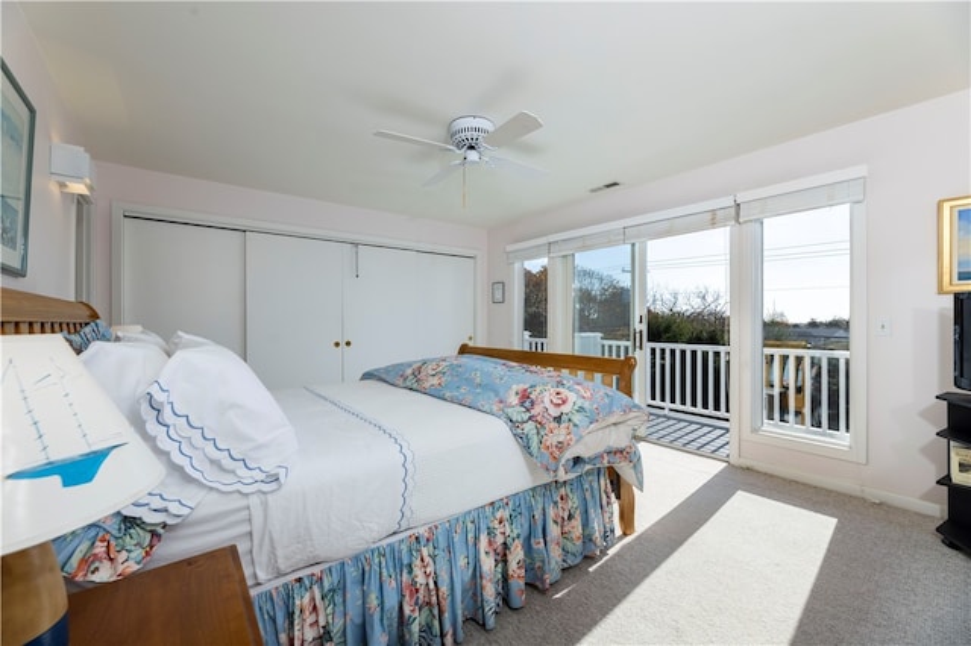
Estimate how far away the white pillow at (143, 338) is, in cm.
173.7
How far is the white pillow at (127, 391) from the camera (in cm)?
106.2
